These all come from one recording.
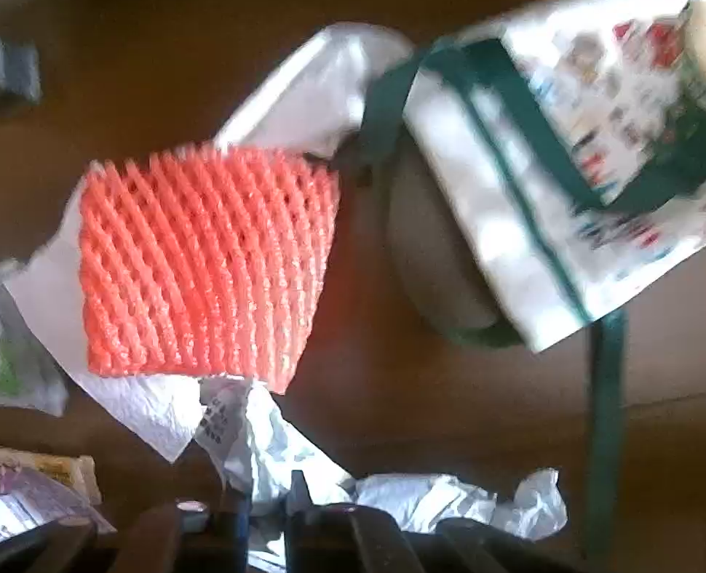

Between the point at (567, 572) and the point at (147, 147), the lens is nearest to the point at (567, 572).
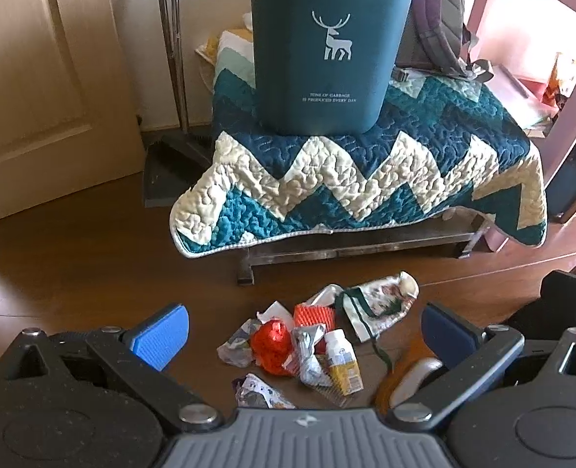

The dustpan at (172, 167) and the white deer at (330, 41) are 660 millimetres apart.
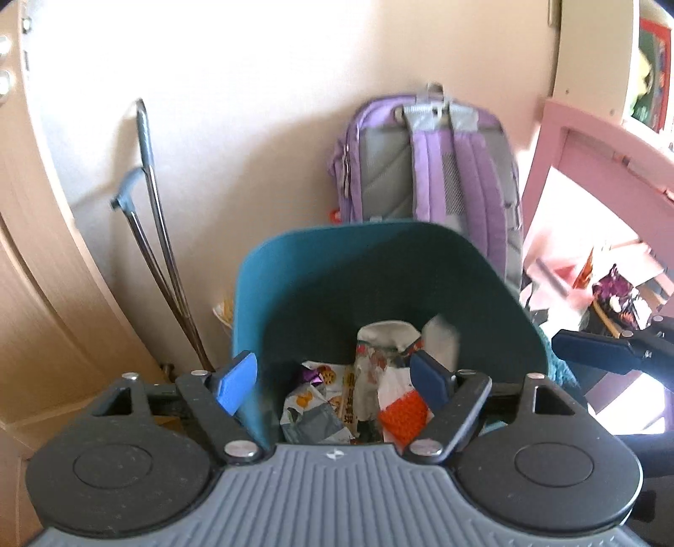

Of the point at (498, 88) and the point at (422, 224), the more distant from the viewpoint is the point at (498, 88).
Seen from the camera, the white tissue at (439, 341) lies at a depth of 336 millimetres.
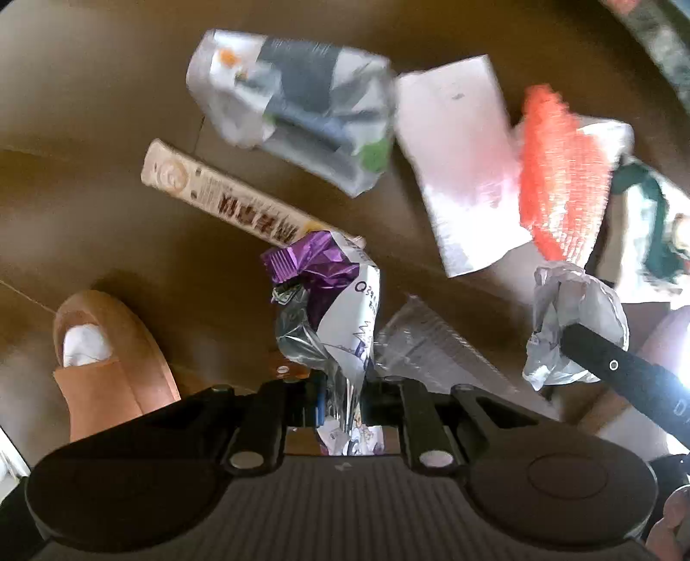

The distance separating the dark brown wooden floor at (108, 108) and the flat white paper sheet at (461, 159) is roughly 217 millimetres.
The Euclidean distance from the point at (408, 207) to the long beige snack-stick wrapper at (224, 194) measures 104 millimetres.
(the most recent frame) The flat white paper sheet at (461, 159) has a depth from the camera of 164 millimetres.
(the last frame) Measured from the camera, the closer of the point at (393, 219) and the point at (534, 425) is the point at (534, 425).
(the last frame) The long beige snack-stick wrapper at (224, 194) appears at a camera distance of 168 millimetres.
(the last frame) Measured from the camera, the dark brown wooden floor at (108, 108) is 137 millimetres away.
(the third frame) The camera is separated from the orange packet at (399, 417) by 288 millimetres.
